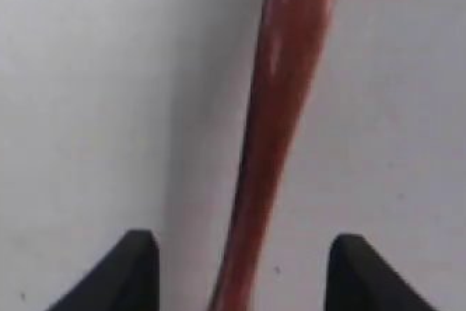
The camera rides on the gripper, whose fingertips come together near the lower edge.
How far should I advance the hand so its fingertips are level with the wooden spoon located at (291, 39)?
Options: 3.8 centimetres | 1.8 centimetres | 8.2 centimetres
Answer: 3.8 centimetres
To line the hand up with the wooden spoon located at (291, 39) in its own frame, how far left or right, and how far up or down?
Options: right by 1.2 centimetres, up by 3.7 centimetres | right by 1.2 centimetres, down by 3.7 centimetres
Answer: right by 1.2 centimetres, up by 3.7 centimetres
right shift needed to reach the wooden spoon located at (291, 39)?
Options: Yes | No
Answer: Yes
